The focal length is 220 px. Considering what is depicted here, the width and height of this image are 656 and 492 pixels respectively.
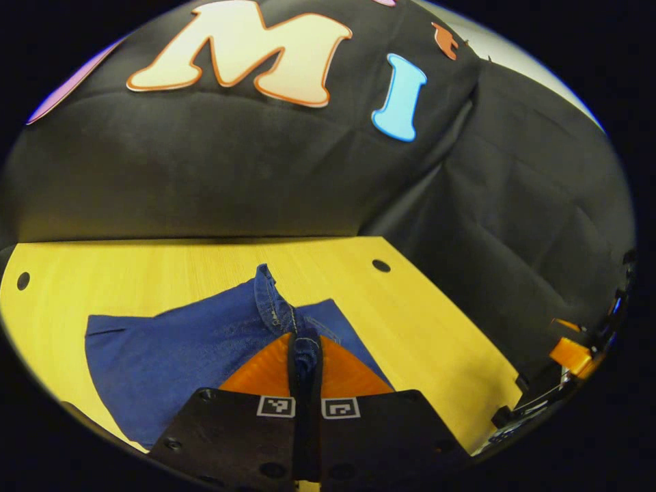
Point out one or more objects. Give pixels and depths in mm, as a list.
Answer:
- jeans [181,348]: 182 mm

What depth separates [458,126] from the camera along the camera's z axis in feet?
1.60

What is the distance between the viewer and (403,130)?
434 millimetres

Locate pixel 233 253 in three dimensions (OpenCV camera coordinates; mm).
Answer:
(-184, 17, 397)

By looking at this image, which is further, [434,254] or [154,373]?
[434,254]

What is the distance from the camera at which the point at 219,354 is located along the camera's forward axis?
0.631 feet

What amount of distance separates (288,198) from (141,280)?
32.8 centimetres

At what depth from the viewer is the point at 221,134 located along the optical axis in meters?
0.27

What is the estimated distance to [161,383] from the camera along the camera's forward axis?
0.13m

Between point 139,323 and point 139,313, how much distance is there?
0.03m

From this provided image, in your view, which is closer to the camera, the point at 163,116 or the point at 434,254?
the point at 163,116

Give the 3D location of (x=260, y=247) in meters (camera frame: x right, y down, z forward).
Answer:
(-0.142, 0.002, 0.447)

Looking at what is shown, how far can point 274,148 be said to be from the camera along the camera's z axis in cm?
33.5

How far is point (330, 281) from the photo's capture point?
42.4 cm

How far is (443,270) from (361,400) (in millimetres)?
799

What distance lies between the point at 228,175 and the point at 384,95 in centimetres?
36.3

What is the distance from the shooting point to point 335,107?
1.057 ft

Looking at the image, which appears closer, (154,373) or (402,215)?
(154,373)
